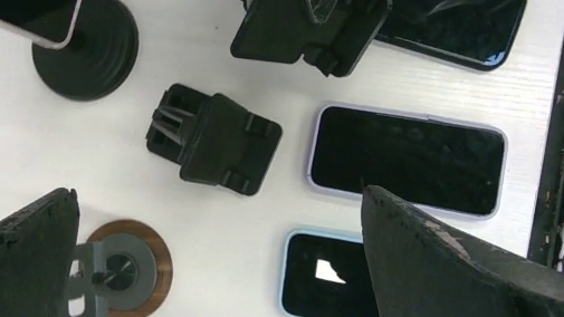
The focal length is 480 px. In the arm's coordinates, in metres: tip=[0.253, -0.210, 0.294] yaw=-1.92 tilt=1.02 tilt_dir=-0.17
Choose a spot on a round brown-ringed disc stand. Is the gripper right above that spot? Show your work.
Round brown-ringed disc stand: pixel (123, 268)
Where the gripper would land: (311, 193)
Gap right in the picture ≈ -0.169 m
Gap up in the picture ≈ -0.068 m
Picture right, in the arm's axes = (cos(yaw), sin(yaw)) = (cos(-1.92), sin(-1.92)) = (-0.342, -0.940)
Picture up, in the arm's axes = (-sin(yaw), cos(yaw)) = (0.940, -0.342)
Move = gap right · picture right + gap up · picture up = -0.169 · (-0.342, -0.940) + (-0.068) · (0.940, -0.342) = (-0.006, 0.182) m
Goal = tip + move = (0.253, -0.210) + (-0.006, 0.182) = (0.247, -0.028) m
Length of the move = √((-0.006)² + 0.182²) = 0.182 m
Lined up (within 0.02 m)? 0.182 ≥ 0.02, so no
